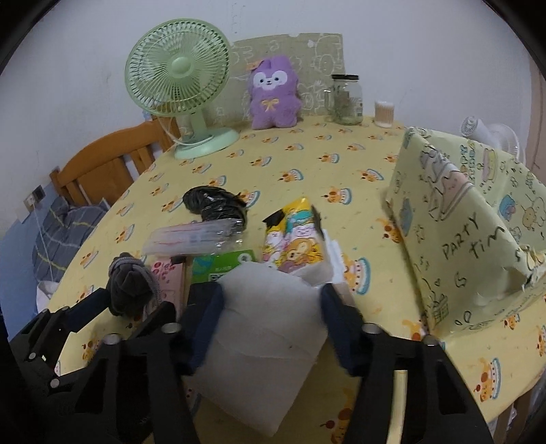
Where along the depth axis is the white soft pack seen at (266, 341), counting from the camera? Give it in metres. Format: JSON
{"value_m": 0.099}
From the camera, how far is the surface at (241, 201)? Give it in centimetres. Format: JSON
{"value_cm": 22.7}
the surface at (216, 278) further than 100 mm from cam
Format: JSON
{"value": true}
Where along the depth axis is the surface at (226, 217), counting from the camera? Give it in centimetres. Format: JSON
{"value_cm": 20.9}
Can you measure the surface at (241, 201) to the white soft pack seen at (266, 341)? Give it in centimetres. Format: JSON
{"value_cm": 16.0}
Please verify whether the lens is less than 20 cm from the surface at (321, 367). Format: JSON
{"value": true}
